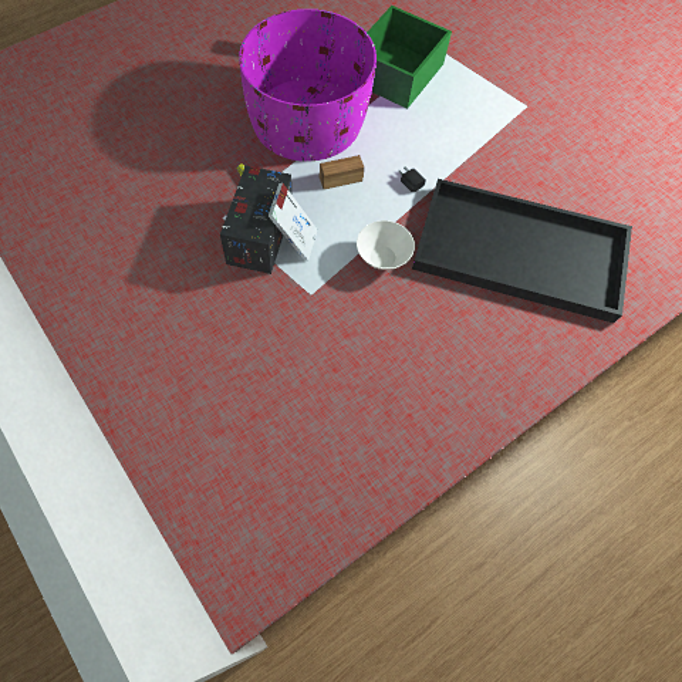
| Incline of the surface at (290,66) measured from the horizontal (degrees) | 81° |
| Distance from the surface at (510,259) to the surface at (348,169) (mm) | 312 mm |
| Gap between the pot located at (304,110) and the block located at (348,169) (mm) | 30 mm |
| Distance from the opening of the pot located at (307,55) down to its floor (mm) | 138 mm |
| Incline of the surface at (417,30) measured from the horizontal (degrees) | 90° |
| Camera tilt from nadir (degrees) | 26° |
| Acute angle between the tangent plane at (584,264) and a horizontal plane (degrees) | 0° |
